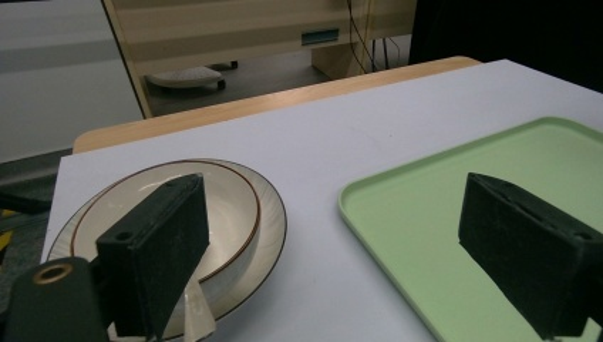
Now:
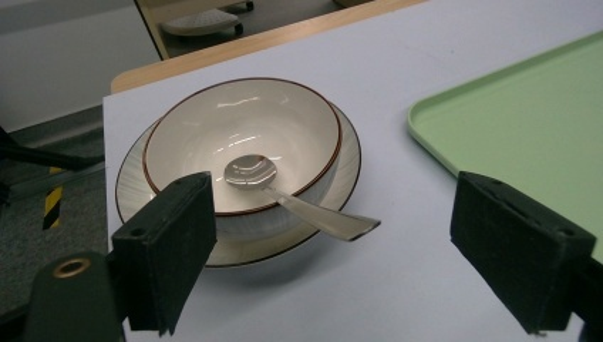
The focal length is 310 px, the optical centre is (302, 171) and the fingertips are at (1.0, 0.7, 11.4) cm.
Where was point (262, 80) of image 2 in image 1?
[203, 163]
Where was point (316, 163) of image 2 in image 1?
[242, 241]
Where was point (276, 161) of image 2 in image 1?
[210, 236]
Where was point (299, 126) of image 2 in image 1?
[231, 205]
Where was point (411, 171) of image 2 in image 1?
[336, 250]
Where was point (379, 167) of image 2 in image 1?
[307, 244]
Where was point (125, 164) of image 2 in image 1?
[64, 231]
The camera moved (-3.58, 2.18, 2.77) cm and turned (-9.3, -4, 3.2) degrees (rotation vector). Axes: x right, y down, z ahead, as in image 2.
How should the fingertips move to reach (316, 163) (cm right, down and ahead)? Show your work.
Match in image 1: (242, 241)
Lens distortion: small
With the camera's turn undone = (242, 241) rotated by (9.3, 4, -3.2) degrees = (268, 192)
Parallax in x = 268 - 316 = -48 px
Pixels from centre = 268 - 302 = -34 px
Depth = (focal length · move right - pixels from centre · move ahead) / parallax = (310 · (-3.58) - (-34) · 2.77) / (-48) = (-1109.8 - (-94.18)) / (-48) = -1015.62 / (-48) = 21.2 cm
Right of the camera = (x - centre x) · depth / focal length = (316 - 302) · 21.2 / 310 = 1.0 cm
Down from the camera = (y - centre y) · depth / focal length = (163 - 171) · 21.2 / 310 = -0.5 cm
From the fingertips = (right, down, depth) - fingertips = (1.0, -0.5, 21.2) - (1.0, 0.7, 11.4) = (0.0, -1.2, 9.8) cm
Between the fingers? no
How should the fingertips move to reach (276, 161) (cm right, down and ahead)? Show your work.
Match in image 1: (210, 236)
Lens distortion: small
With the camera's turn undone = (210, 236) rotated by (9.3, 4, -3.2) degrees = (237, 188)
Parallax in x = 237 - 276 = -39 px
Pixels from centre = 237 - 302 = -65 px
Depth = (focal length · move right - pixels from centre · move ahead) / parallax = (310 · (-3.58) - (-65) · 2.77) / (-39) = (-1109.8 - (-180.05)) / (-39) = -929.75 / (-39) = 23.8 cm
Right of the camera = (x - centre x) · depth / focal length = (276 - 302) · 23.8 / 310 = -2.0 cm
Down from the camera = (y - centre y) · depth / focal length = (161 - 171) · 23.8 / 310 = -0.8 cm
From the fingertips = (right, down, depth) - fingertips = (-2.0, -0.8, 23.8) - (1.0, 0.7, 11.4) = (-3.0, -1.5, 12.4) cm
Between the fingers? no
